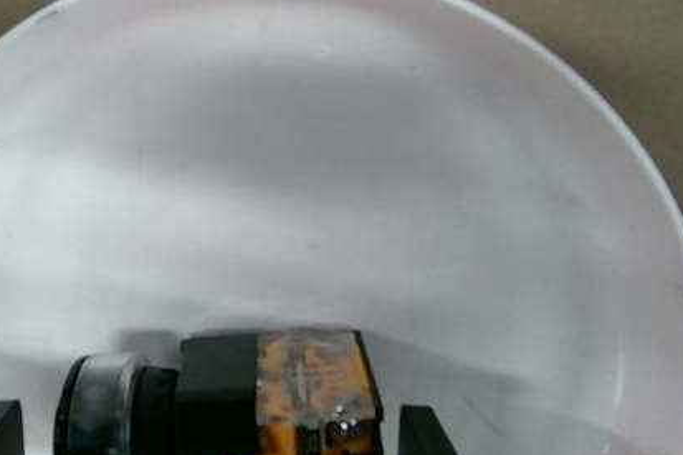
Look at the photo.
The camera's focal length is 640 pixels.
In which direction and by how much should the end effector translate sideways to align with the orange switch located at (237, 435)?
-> 6 millimetres right
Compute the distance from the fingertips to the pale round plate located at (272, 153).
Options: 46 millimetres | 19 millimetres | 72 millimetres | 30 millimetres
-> 72 millimetres
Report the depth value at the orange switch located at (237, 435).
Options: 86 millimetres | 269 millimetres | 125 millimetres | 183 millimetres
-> 125 millimetres
